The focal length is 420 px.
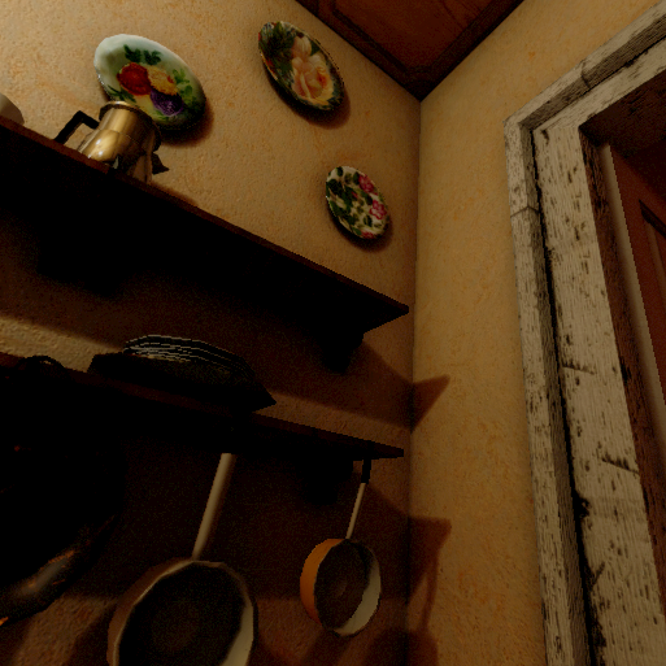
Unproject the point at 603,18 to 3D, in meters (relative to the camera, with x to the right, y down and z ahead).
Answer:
(0.83, -0.97, 1.31)

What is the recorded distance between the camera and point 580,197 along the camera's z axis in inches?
45.8

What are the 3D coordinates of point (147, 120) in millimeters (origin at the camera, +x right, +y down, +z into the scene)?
(-432, -494, 971)

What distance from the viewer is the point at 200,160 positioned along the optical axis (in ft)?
4.10

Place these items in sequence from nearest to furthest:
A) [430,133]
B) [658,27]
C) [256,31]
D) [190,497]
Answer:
[190,497] → [658,27] → [256,31] → [430,133]

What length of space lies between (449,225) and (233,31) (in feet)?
3.41

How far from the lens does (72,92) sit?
3.56 ft

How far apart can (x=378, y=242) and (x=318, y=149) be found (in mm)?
407

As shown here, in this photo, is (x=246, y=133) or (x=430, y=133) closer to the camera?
(x=246, y=133)

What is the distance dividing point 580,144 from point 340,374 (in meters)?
0.98

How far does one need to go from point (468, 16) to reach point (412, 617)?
2.22m

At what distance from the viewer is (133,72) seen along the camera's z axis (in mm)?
1193

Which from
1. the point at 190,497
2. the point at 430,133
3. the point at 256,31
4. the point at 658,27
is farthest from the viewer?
the point at 430,133

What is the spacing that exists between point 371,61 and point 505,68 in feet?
2.05

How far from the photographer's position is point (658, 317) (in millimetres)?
1089

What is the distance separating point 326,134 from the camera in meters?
1.61

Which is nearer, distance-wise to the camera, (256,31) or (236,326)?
(236,326)

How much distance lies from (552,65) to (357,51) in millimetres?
872

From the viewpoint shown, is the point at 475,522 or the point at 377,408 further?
the point at 377,408

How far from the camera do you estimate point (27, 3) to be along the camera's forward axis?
1088 mm

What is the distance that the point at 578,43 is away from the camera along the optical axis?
4.46 ft

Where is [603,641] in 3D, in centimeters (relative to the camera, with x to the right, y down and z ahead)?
(53, 60, 80)

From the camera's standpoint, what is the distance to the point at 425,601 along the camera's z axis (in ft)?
3.81
